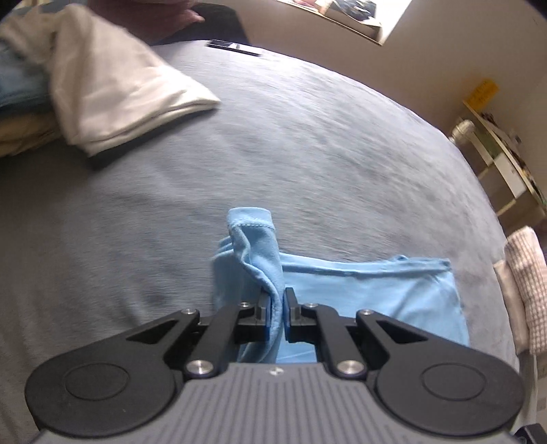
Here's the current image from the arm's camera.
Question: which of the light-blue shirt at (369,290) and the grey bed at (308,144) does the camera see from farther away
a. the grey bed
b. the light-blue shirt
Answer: a

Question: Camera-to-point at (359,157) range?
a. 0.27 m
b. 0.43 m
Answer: b

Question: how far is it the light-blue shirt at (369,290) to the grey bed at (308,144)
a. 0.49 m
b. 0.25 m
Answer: b

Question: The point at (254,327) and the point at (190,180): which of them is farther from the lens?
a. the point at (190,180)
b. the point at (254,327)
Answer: a

